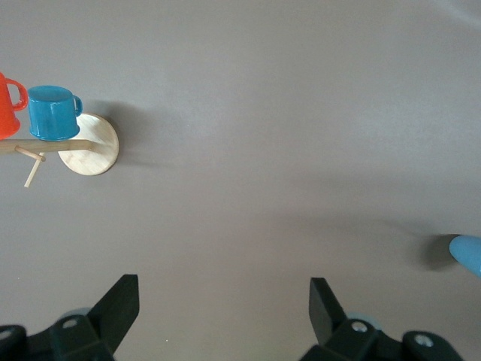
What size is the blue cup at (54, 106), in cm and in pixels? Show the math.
Physical size ~ 8.9 cm
Endpoints: (54, 85), (56, 139)
Size in the image = sqrt((56 - 54)**2 + (139 - 85)**2) = 54 px
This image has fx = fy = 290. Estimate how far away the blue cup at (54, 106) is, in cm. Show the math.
Depth = focal length * physical size / size in the image = 290 * 8.9 / 54 = 47.8 cm
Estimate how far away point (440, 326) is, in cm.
65.7
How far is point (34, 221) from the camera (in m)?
0.65
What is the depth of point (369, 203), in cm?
62.3
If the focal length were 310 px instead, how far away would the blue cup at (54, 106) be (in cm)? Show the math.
Depth = focal length * physical size / size in the image = 310 * 8.9 / 54 = 51.1 cm
